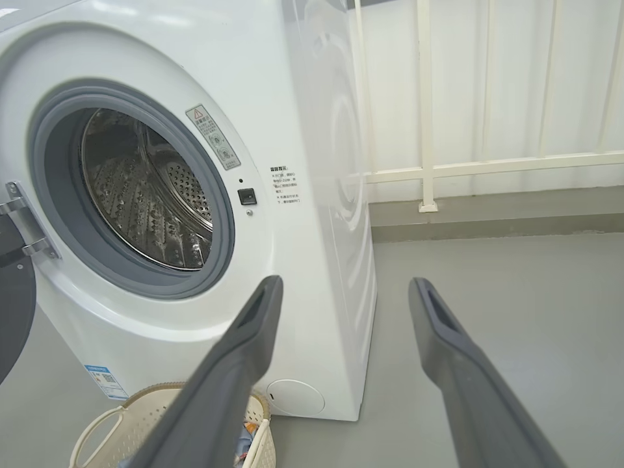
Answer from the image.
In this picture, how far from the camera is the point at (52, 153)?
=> About 18 in.
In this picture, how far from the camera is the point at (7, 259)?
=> About 19 in.
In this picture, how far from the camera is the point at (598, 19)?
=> About 32 in.
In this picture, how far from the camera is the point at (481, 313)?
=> About 29 in.
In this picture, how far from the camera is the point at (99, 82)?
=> About 15 in.
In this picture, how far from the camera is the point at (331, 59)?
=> About 17 in.
